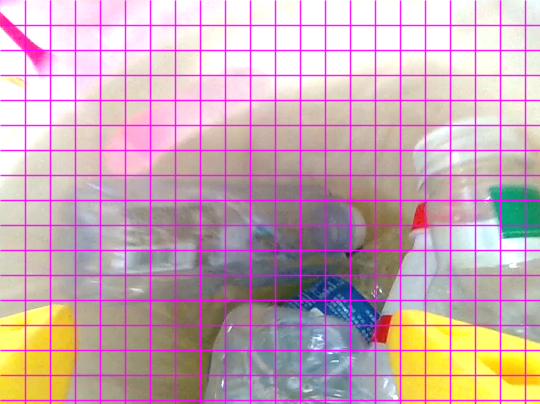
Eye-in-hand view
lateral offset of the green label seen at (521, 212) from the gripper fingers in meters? right: 0.097
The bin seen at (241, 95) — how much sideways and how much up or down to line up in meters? right: 0.003, then up: 0.024
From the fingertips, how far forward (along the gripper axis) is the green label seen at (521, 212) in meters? 0.050
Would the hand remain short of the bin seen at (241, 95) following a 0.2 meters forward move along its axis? nope
